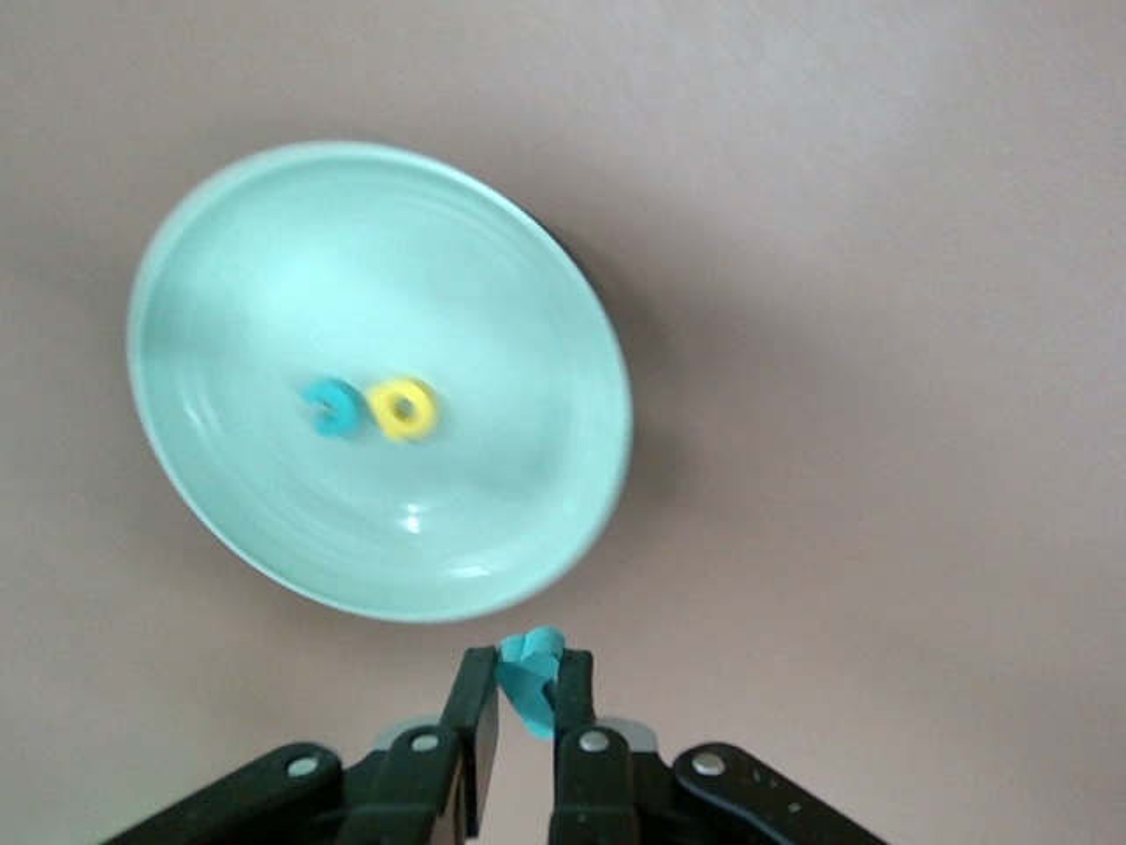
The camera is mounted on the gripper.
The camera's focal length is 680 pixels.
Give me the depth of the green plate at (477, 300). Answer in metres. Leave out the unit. 0.265
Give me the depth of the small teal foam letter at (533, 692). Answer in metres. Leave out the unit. 0.148
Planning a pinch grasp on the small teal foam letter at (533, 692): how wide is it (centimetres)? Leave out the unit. 1.3
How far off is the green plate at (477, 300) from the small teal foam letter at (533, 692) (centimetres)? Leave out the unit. 16.1
